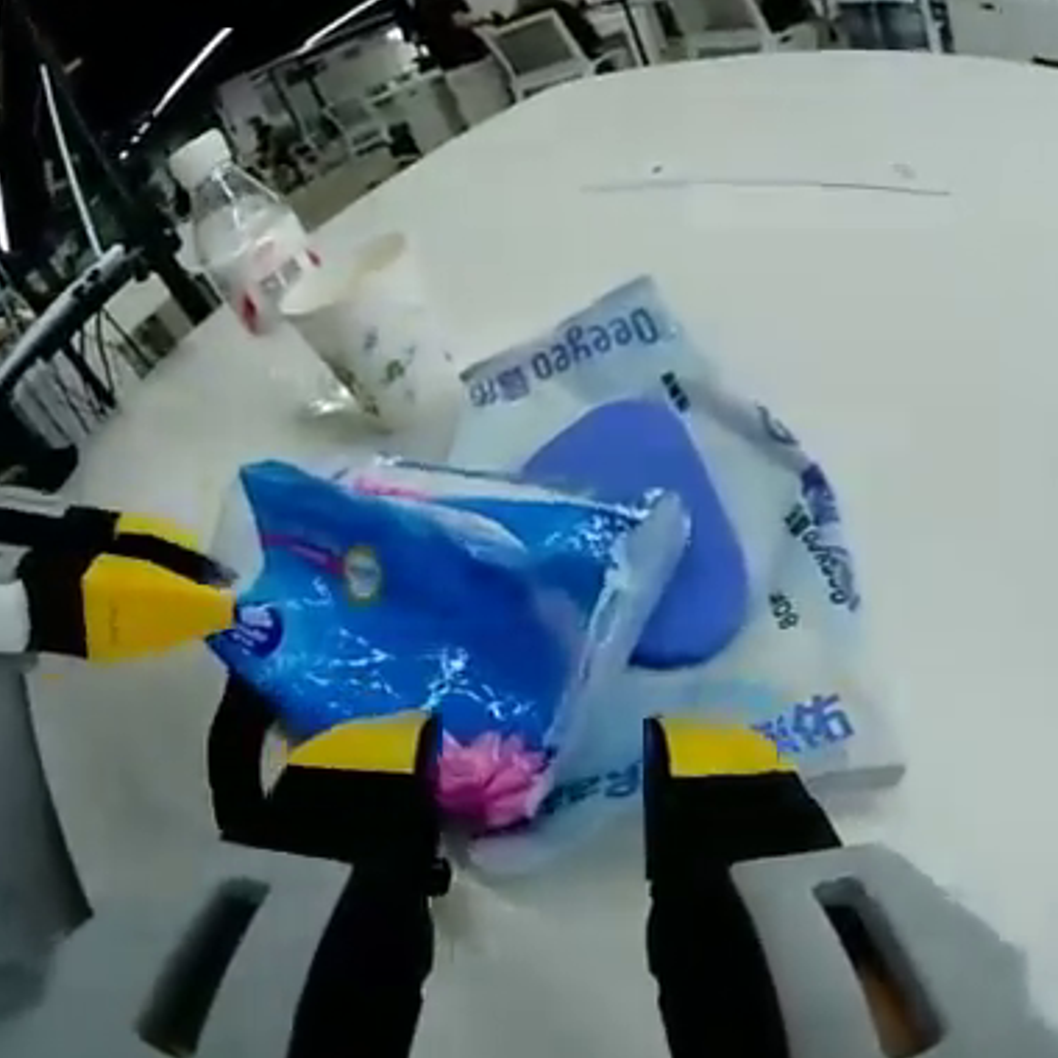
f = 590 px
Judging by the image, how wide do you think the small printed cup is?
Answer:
0.05 metres
